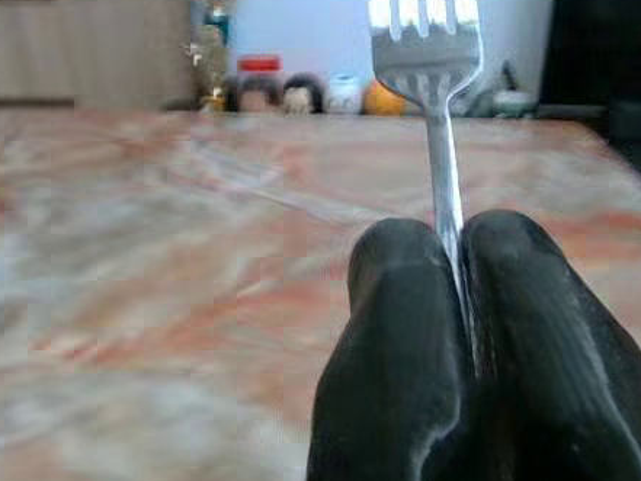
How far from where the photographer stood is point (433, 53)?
12.0 cm

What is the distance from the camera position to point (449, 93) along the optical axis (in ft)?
0.38

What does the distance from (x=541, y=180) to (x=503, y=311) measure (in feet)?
1.78

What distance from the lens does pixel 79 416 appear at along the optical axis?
282mm

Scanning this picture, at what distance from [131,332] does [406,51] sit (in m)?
0.27

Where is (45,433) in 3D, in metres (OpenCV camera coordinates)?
(-0.123, 0.087, 0.272)

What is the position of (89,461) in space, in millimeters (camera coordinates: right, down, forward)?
(-98, 94, 256)

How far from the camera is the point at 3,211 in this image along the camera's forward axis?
1.719 feet

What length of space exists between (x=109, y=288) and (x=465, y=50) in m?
0.33

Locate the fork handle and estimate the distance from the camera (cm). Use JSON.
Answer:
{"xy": [444, 185], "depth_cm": 10.7}

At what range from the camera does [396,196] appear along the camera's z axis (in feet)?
1.74

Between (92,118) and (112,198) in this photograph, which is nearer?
(112,198)

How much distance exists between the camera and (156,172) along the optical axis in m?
0.61

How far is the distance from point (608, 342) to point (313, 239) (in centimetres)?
39.1

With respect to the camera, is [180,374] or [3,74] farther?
[3,74]

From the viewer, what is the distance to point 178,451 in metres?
0.26

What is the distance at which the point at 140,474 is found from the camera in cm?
24.7

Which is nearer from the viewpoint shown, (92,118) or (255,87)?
(92,118)
